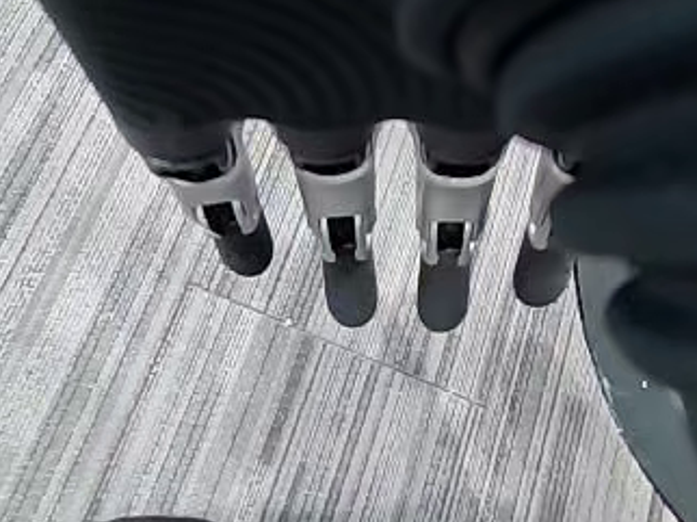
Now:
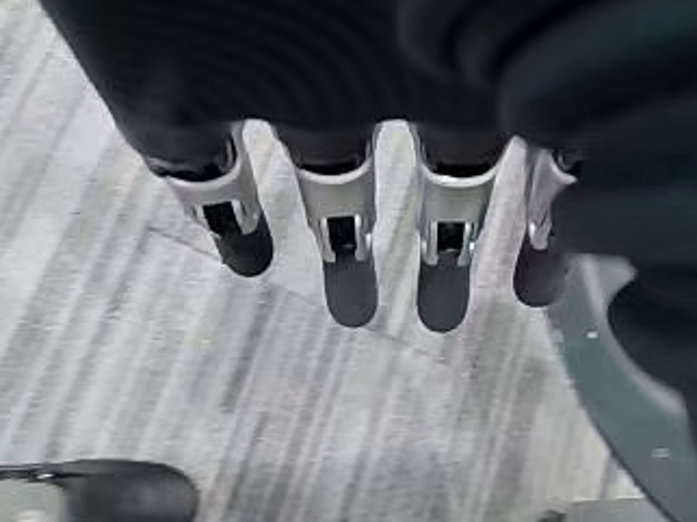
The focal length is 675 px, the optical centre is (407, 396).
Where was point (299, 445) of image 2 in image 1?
[338, 494]
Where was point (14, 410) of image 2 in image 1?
[57, 468]
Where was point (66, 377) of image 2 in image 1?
[107, 434]
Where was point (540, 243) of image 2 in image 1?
on the gripper
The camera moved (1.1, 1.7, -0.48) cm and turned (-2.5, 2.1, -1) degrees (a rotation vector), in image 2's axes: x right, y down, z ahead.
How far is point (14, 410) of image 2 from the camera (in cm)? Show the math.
Match in image 1: (57, 468)
Lens distortion: small
With the camera's turn undone = (57, 468) rotated by (2.5, -2.1, 1) degrees = (25, 433)
Disparity in y = 433 - 410 = 23 px
Pixels from centre = 433 - 396 = 37 px
Depth = (focal length × move down - pixels from centre × move ahead) / disparity = (675 × 1.7 - 37 × (-0.48)) / 23 = (1147.5 - (-17.76)) / 23 = 1165.26 / 23 = 50.7 cm
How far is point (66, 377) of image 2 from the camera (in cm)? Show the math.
Match in image 1: (107, 434)
Lens distortion: small
With the camera's turn undone = (107, 434) rotated by (2.5, -2.1, 1) degrees = (77, 399)
Disparity in y = 399 - 377 = 22 px
Pixels from centre = 399 - 396 = 3 px
Depth = (focal length × move down - pixels from centre × move ahead) / disparity = (675 × 1.7 - 3 × (-0.48)) / 22 = (1147.5 - (-1.44)) / 22 = 1148.94 / 22 = 52.2 cm
